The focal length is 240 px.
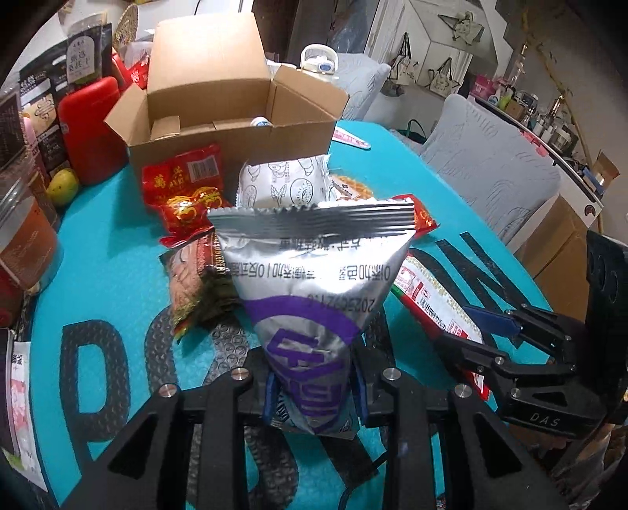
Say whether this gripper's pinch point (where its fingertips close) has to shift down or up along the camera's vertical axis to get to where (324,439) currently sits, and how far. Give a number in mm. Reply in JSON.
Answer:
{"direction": "down", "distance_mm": 79}

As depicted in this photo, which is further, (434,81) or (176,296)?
(434,81)

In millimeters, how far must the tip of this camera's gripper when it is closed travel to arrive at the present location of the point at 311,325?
66

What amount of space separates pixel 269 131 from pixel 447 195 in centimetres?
31.1

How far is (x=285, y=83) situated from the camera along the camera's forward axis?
321 mm

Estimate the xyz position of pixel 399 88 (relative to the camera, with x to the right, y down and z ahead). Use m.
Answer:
(0.774, -1.581, 1.615)

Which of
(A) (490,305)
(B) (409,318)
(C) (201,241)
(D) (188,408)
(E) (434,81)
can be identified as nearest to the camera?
(D) (188,408)

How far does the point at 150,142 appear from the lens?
15.8 centimetres

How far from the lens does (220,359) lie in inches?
5.92

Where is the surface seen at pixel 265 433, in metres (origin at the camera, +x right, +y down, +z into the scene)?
(-0.030, 0.107, 0.124)

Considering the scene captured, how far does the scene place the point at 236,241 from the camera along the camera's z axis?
0.075m

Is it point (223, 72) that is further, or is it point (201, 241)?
point (223, 72)

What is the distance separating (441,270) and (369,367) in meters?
0.212

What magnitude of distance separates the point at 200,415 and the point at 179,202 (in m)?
0.183

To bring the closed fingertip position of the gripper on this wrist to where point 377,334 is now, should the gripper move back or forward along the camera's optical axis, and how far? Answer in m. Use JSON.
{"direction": "forward", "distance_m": 0.055}

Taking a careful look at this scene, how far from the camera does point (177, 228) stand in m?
0.184

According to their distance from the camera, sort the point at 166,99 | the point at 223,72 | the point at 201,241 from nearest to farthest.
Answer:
the point at 201,241 < the point at 166,99 < the point at 223,72

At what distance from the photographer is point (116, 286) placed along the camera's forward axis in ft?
0.526

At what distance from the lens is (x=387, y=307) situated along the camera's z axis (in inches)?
8.04

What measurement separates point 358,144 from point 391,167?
0.262 ft

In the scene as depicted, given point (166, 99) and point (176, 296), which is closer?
point (176, 296)

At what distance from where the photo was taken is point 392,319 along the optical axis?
0.647 feet

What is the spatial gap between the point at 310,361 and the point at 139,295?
0.173m

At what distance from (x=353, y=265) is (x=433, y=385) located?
0.537 ft

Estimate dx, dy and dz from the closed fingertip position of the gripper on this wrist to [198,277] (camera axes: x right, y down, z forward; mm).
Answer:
(-70, -28, 6)

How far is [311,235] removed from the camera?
71 millimetres

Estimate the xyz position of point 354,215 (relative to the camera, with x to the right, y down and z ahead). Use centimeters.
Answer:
(1.2, -1.4, 6.7)
